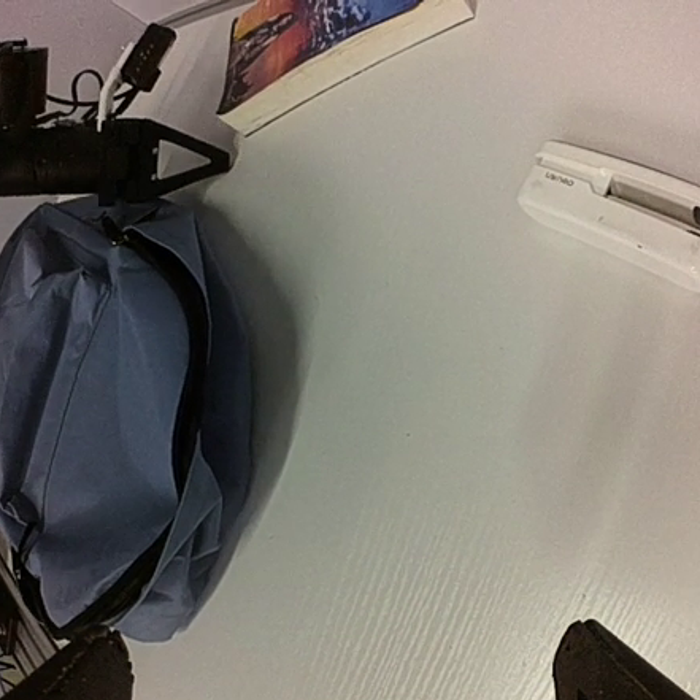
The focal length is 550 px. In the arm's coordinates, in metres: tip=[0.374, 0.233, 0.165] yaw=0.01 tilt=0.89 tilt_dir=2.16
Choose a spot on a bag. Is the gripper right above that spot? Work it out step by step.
Bag: at (110, 396)
Where the gripper would land: (556, 567)
Error right in the image ≈ -0.289 m
Error up in the image ≈ 0.110 m
Image right, in the arm's axes = (cos(yaw), sin(yaw)) = (cos(0.01), sin(0.01)) = (1.000, 0.010)
Image up, in the arm's axes = (-sin(yaw), cos(yaw)) = (-0.010, 1.000)
Move = error right × image right + error up × image up = -0.289 × (1.000, 0.010) + 0.110 × (-0.010, 1.000) = (-0.290, 0.107) m
New position = tip + move = (0.374, 0.233) + (-0.290, 0.107) = (0.084, 0.340) m
Distance to move = √((-0.290)² + 0.107²) = 0.309 m
Lined up (within 0.02 m)? 0.309 ≥ 0.02, so no
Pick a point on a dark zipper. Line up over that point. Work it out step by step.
Dark zipper: at (124, 594)
Where the gripper would land: (556, 567)
Error right in the image ≈ -0.224 m
Error up in the image ≈ -0.023 m
Image right, in the arm's axes = (cos(yaw), sin(yaw)) = (cos(0.01), sin(0.01)) = (1.000, 0.010)
Image up, in the arm's axes = (-sin(yaw), cos(yaw)) = (-0.010, 1.000)
Move = error right × image right + error up × image up = -0.224 × (1.000, 0.010) + (-0.023) × (-0.010, 1.000) = (-0.224, -0.025) m
New position = tip + move = (0.374, 0.233) + (-0.224, -0.025) = (0.150, 0.208) m
Distance to move = √((-0.224)² + (-0.025)²) = 0.225 m
Lined up already (within 0.02 m)? 0.225 ≥ 0.02, so no
